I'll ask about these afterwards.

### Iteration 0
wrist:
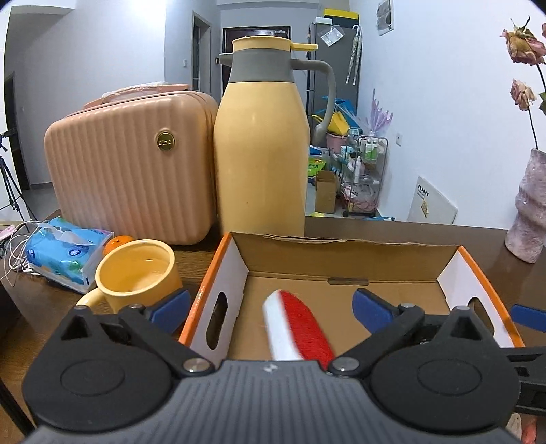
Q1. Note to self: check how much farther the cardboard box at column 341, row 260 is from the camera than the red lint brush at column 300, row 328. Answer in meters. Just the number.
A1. 0.111

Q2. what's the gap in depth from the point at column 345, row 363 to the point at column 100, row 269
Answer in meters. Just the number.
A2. 0.172

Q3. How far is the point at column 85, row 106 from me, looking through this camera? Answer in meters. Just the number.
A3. 0.329

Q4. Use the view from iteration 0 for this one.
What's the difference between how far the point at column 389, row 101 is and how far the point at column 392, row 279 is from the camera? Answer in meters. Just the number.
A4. 1.313


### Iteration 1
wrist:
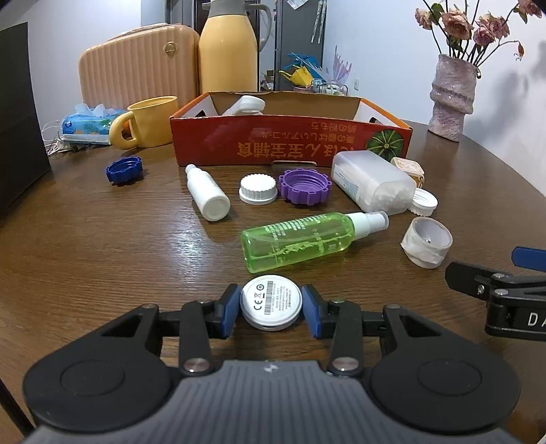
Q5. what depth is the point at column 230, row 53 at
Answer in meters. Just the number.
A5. 0.453


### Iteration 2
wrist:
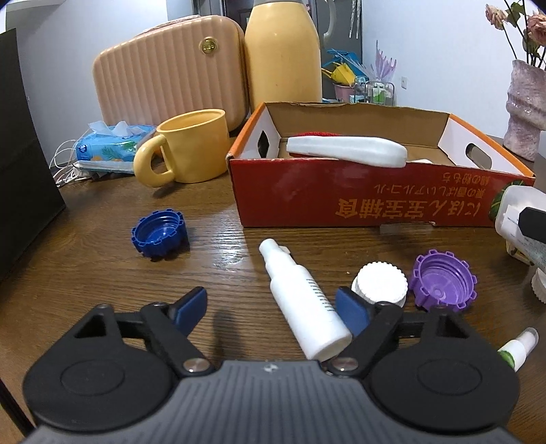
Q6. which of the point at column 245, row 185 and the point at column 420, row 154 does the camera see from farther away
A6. point at column 420, row 154


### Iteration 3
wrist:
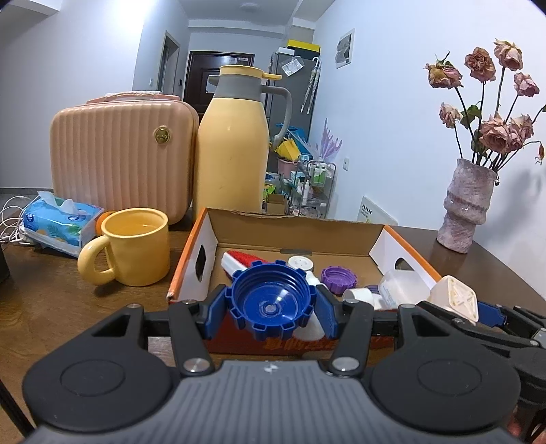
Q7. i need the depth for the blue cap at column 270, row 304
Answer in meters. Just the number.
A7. 0.148


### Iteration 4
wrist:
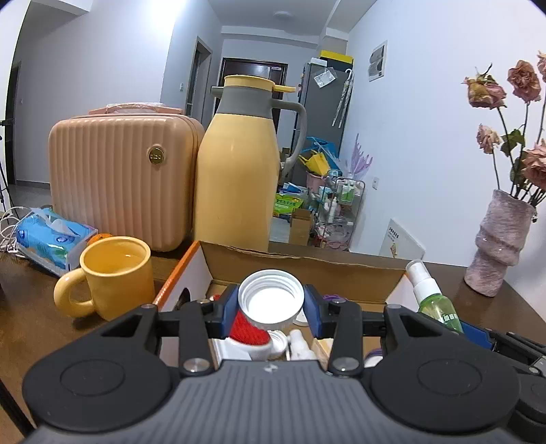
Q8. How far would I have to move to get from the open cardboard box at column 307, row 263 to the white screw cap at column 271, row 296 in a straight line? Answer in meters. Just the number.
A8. 0.218

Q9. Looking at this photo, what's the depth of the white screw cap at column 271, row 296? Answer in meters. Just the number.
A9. 0.149

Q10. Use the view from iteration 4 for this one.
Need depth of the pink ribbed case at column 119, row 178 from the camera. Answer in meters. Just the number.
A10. 0.354

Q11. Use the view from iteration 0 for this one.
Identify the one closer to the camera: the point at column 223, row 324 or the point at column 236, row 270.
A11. point at column 223, row 324

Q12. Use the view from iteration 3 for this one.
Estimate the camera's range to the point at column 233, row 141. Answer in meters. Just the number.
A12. 0.409

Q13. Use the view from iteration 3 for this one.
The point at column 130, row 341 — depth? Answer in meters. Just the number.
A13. 0.068

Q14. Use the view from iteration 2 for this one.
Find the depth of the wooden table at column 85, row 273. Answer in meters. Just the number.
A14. 0.204

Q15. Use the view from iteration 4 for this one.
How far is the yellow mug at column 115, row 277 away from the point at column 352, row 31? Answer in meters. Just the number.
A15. 3.681

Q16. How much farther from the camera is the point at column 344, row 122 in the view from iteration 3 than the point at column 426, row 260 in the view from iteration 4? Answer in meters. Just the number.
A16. 0.860

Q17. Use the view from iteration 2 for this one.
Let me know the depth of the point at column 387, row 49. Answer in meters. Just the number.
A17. 1.567

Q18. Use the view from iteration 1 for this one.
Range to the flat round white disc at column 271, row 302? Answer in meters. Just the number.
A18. 0.146

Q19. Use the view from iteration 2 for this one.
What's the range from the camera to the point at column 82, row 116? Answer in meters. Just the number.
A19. 2.344

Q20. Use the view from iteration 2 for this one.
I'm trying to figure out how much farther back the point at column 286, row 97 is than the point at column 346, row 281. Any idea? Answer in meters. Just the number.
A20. 0.217

